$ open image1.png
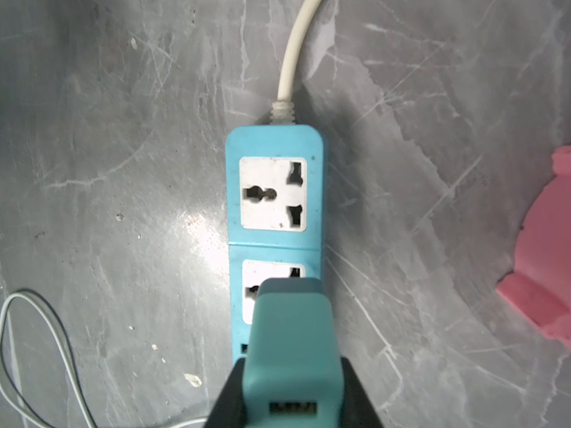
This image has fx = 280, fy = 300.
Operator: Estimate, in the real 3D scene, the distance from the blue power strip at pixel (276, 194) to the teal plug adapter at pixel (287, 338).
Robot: 2.8 inches
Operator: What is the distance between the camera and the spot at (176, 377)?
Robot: 8.1 inches
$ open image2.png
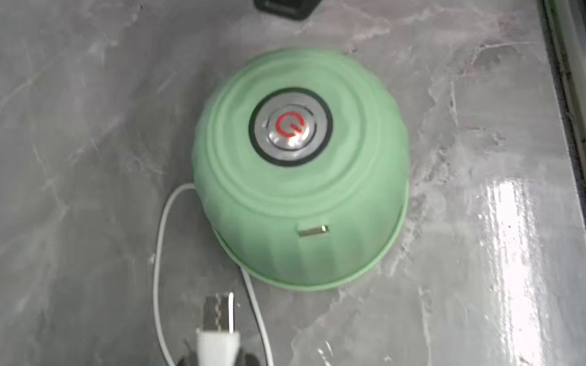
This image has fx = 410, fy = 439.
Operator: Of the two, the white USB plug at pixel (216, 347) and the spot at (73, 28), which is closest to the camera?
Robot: the white USB plug at pixel (216, 347)
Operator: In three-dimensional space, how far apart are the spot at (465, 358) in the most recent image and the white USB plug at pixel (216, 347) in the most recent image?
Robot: 6.8 inches
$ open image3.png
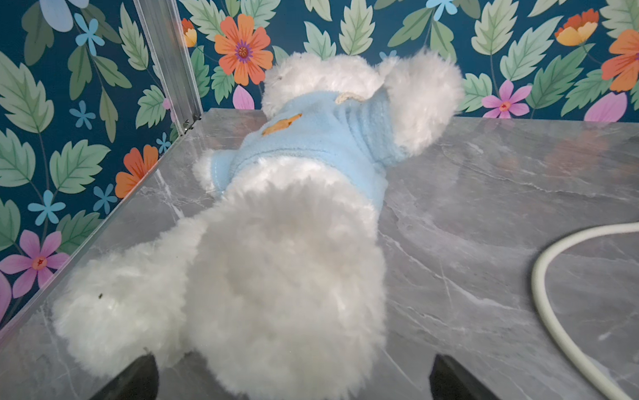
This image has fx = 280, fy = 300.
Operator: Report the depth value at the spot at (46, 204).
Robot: 10.1 inches
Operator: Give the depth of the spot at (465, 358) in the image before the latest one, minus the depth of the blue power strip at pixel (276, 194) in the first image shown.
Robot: 3.3 inches
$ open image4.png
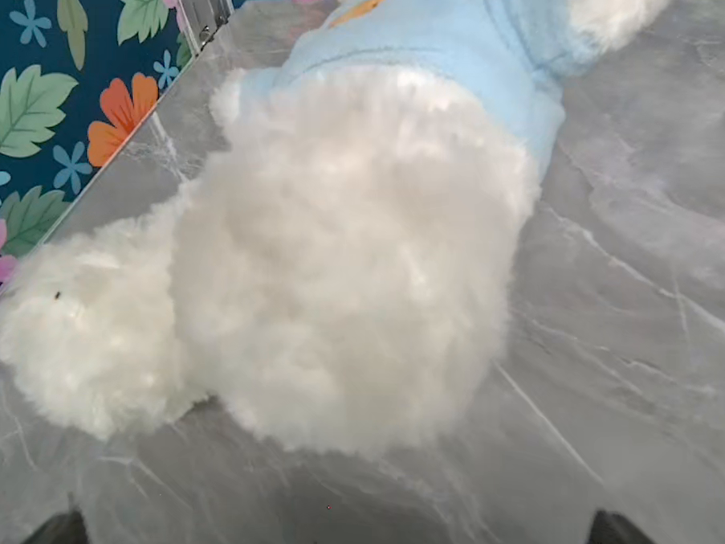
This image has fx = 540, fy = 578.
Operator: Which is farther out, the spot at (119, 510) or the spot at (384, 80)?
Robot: the spot at (119, 510)
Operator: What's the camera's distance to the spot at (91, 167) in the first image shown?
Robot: 7.5 inches
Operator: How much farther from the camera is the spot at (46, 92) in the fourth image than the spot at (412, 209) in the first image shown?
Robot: 7.0 inches
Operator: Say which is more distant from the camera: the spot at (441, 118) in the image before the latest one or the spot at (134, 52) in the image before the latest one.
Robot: the spot at (134, 52) in the image before the latest one
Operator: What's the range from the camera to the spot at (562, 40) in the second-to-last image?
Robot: 14.3 inches
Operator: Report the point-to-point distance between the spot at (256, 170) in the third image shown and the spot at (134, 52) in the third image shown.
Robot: 12.5 inches
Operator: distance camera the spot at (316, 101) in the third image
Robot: 8.5 inches
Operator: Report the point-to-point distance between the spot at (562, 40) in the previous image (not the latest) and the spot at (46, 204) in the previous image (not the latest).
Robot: 23.1 inches
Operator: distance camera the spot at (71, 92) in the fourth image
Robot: 13.9 inches
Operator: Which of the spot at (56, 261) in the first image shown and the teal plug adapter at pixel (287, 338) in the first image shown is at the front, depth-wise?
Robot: the teal plug adapter at pixel (287, 338) in the first image shown
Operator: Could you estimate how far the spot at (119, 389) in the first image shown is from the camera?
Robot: 8.6 inches
